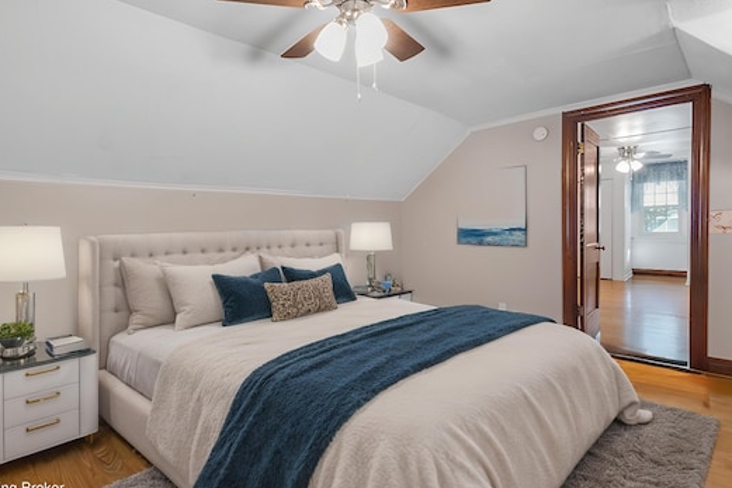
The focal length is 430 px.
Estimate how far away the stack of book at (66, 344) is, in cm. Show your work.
Opposite edges: (46, 349), (84, 341)
Real span: about 21.7 cm
Span in the image = sqrt((84 - 46)^2 + (349 - 341)^2) = 39 px
Depth = focal length * real span / span in the image = 430 * 21.7 / 39 = 239.3 cm
